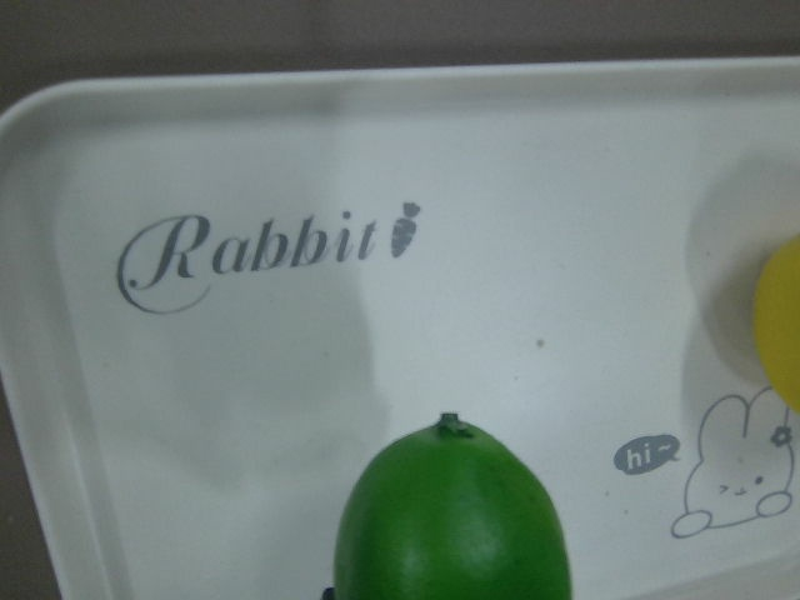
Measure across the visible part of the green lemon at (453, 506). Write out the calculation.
Real span ~ 4.6 cm
Edges: (345, 506), (553, 506)
Span in pixels = 553 - 345 = 208 px
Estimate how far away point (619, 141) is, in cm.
18.8
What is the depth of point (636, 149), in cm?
19.0
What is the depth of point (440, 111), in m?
0.17
